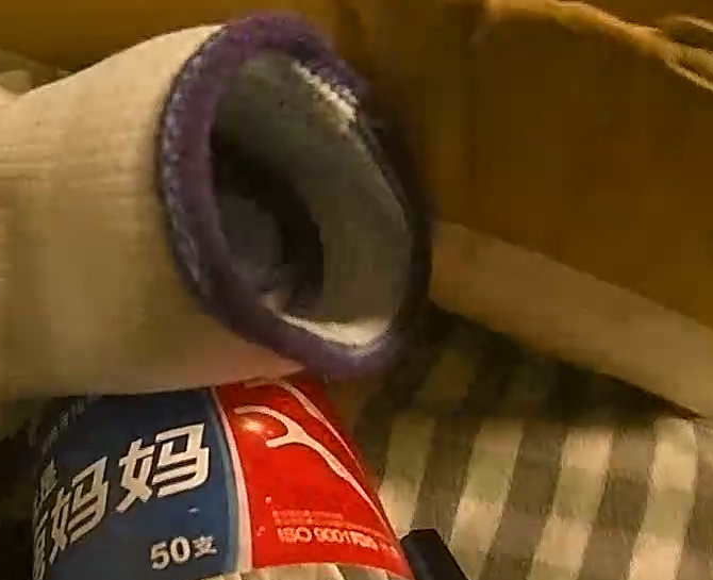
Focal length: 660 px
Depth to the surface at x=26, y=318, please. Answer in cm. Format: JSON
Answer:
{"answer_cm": 7.6}
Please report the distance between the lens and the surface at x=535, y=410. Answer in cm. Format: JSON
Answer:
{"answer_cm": 13.1}
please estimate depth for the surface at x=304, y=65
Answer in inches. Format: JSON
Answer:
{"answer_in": 2.4}
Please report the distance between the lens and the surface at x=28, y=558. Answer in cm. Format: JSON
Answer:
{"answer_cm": 8.4}
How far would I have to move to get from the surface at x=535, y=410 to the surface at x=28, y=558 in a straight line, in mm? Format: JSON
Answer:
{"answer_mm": 100}
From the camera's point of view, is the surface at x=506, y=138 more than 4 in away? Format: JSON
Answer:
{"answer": false}
